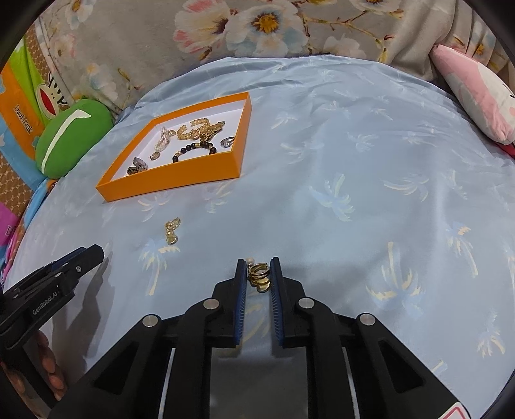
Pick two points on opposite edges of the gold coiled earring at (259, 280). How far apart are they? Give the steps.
True size ≈ 2.0 cm
Edge pixels: (258, 263), (260, 293)
Size in pixels = √((260 − 258)² + (293 − 263)²) = 30 px
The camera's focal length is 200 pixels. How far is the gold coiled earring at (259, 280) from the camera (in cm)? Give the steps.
Depth = focal length × true size / size in pixels = 200 × 2.0 / 30 = 13.3 cm
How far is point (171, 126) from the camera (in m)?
0.345
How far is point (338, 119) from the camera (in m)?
0.234
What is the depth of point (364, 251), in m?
0.121
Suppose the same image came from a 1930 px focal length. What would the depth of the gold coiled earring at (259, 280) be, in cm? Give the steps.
Depth = focal length × true size / size in pixels = 1930 × 2.0 / 30 = 128.7 cm
